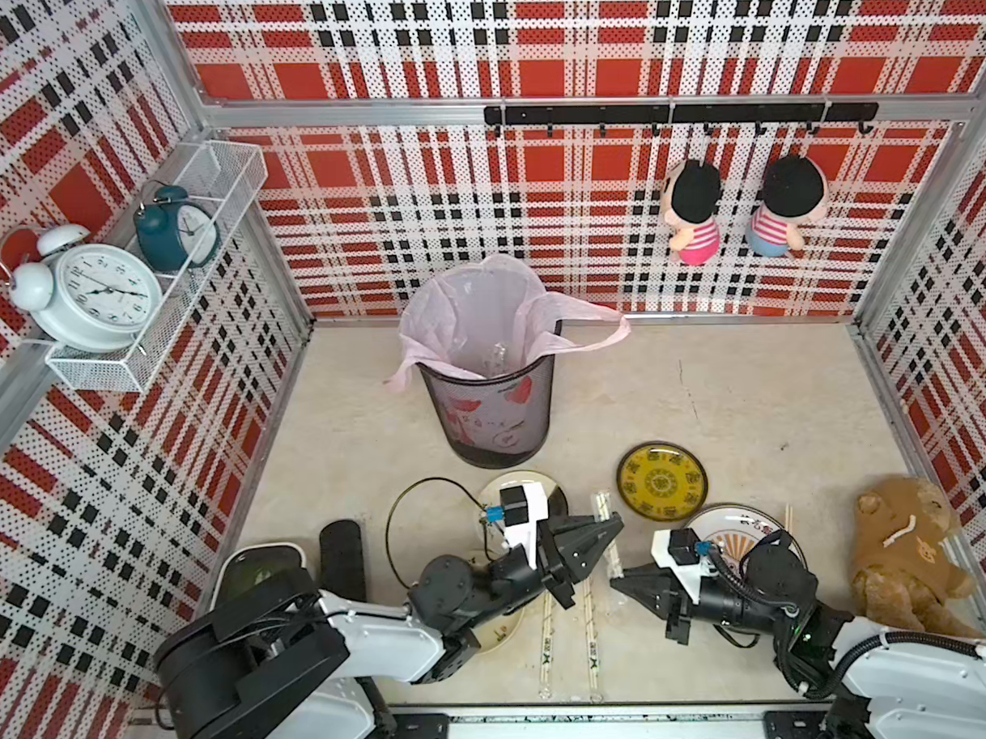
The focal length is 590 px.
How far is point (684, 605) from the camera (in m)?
0.676
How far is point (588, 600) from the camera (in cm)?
86.6
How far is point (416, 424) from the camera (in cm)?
107.5
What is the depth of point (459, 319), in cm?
95.8
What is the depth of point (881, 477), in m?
1.001
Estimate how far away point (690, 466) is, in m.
1.003
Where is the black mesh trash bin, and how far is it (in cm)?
(491, 422), 89.1 cm
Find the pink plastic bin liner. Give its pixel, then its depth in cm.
(495, 316), 96.4 cm
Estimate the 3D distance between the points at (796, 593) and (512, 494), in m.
0.308
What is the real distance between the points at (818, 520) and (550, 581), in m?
0.539
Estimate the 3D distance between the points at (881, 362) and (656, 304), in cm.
47.6
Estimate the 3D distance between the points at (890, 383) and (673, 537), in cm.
77.5
